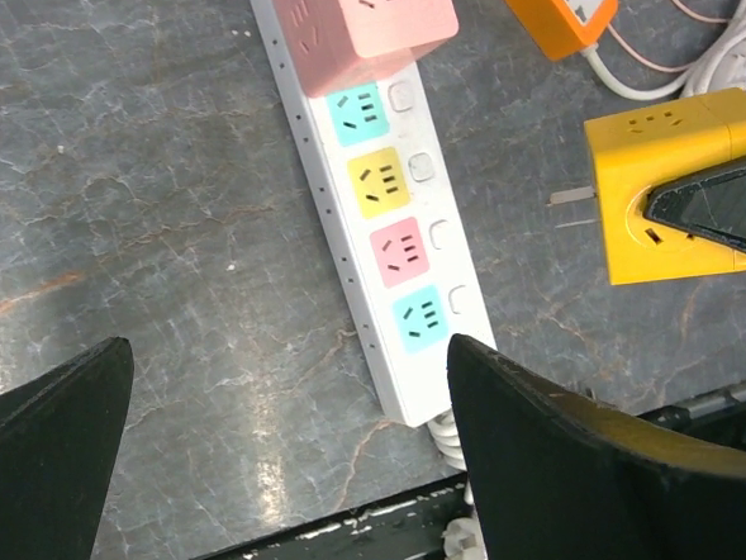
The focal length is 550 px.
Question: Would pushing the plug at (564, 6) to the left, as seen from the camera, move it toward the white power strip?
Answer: Yes

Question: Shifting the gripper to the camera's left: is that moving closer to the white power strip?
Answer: No

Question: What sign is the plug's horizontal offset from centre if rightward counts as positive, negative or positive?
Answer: Positive

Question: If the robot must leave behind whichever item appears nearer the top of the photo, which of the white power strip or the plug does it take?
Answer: The white power strip

